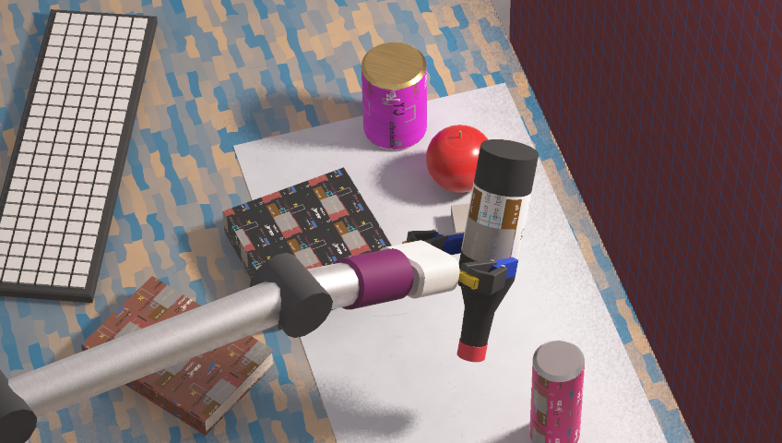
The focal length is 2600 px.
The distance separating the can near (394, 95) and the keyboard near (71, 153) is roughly 0.38 meters.
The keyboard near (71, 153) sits 2.99 meters from the camera.
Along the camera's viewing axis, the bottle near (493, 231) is 2.64 meters out.
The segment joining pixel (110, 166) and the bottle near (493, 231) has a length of 0.55 meters.
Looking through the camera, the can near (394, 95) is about 2.93 meters away.
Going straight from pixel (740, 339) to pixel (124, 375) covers 1.16 meters.
